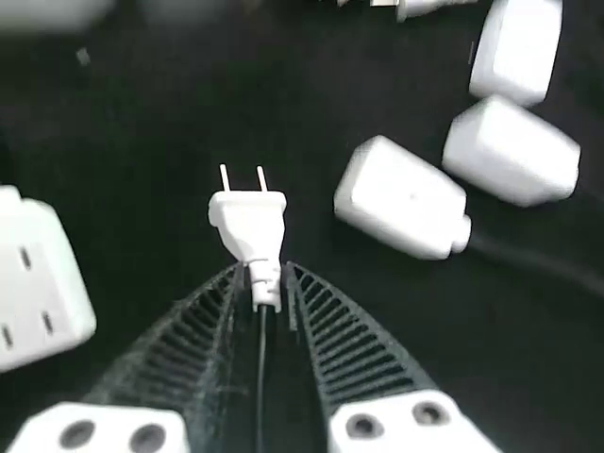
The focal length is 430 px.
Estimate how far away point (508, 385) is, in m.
0.191
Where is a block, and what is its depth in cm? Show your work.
Location: (38, 284)
Edges: (48, 206), (48, 356)
Apparent size = 356 - 206 = 150 px
True size: about 4.9 cm
Distance from the camera = focal length * true size / apparent size = 430 * 4.9 / 150 = 14.0 cm
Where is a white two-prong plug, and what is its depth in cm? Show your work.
Location: (247, 222)
Edges: (220, 236), (283, 240)
Apparent size = sqrt((283 - 220)^2 + (240 - 236)^2) = 63 px
True size: about 2.0 cm
Distance from the camera = focal length * true size / apparent size = 430 * 2.0 / 63 = 13.7 cm
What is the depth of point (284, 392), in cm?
16.7
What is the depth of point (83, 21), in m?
0.167
